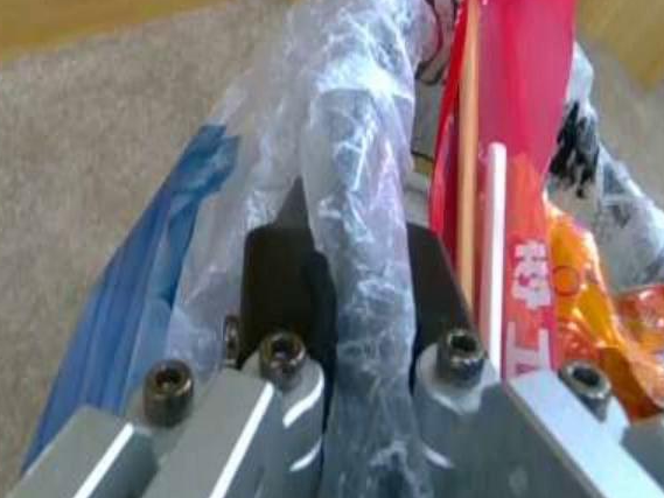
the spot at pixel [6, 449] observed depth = 37.5 centimetres
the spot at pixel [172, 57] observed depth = 63.3 centimetres
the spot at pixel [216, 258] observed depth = 14.0 centimetres
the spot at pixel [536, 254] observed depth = 15.2 centimetres
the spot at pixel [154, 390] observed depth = 9.0 centimetres
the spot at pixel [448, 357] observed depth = 9.8 centimetres
